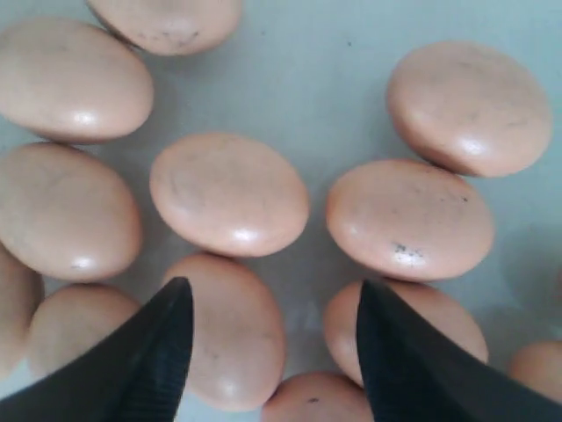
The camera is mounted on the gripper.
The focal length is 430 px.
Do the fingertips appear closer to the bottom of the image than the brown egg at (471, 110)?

Yes.

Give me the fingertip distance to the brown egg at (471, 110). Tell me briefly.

About 3.4 in straight-line.

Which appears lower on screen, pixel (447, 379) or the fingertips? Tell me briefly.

Pixel (447, 379) is lower in the camera image.

